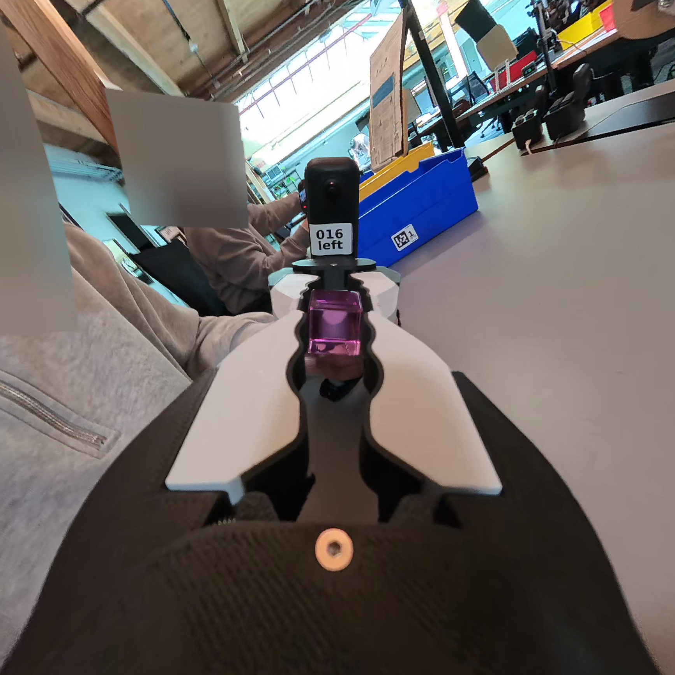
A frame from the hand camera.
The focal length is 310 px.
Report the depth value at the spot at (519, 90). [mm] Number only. 2182
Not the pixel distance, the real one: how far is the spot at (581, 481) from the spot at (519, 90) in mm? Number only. 2949
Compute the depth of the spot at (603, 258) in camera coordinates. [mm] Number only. 267
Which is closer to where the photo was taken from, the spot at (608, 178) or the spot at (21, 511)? spot at (21, 511)
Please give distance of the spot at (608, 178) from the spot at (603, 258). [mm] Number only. 188
